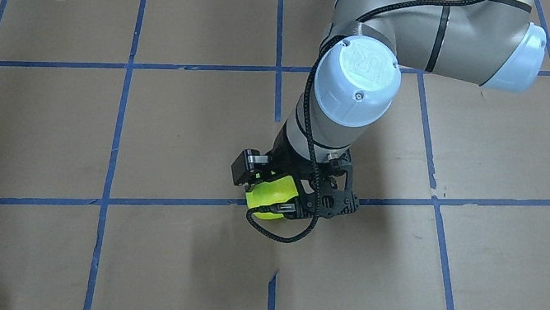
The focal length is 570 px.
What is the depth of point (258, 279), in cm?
79.5
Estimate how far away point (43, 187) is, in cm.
84.6
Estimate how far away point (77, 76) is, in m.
0.95
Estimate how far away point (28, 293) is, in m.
0.77
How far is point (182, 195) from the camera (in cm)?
85.1
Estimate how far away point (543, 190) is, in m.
0.88
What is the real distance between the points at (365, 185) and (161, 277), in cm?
32.0
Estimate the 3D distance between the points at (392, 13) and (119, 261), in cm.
51.5
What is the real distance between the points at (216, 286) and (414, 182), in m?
0.33
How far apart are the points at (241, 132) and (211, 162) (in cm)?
7.0
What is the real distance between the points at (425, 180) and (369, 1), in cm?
37.7
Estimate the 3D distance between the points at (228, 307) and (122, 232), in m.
0.19
